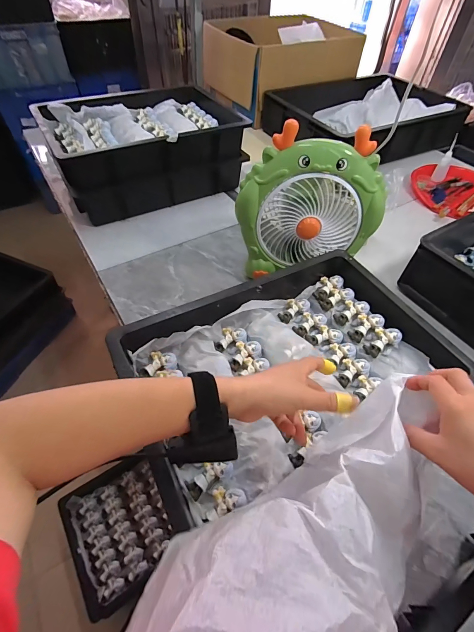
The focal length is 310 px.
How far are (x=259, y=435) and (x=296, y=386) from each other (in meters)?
0.148

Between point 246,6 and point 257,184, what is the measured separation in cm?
228.2

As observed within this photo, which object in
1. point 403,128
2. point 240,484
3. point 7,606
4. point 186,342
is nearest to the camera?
point 7,606

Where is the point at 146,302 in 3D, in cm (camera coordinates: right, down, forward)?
(-17.4, -2.6, 60.1)

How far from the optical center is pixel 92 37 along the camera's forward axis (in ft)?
5.378

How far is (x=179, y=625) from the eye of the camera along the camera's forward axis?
0.178 meters

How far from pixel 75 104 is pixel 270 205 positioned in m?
0.614

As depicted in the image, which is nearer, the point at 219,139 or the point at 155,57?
the point at 219,139

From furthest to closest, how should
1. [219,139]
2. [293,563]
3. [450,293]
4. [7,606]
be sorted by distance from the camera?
[219,139] > [450,293] > [293,563] > [7,606]

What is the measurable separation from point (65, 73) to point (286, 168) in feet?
6.086

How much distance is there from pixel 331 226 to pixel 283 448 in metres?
0.453

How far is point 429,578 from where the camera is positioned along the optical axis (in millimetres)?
357

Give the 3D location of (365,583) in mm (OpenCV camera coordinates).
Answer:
(88, 184, 214)

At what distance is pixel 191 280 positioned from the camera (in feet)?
2.090

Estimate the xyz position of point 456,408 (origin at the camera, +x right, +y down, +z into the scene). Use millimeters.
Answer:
(203, 86, 290)

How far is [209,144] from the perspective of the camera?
72.9cm

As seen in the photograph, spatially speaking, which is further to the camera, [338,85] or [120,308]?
[338,85]

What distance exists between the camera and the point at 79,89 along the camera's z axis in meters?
1.747

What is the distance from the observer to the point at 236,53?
3.528 ft

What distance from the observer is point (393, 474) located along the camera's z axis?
0.285 meters

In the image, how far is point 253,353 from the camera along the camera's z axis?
507 mm

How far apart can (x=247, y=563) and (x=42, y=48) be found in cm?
222.9

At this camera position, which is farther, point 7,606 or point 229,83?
point 229,83
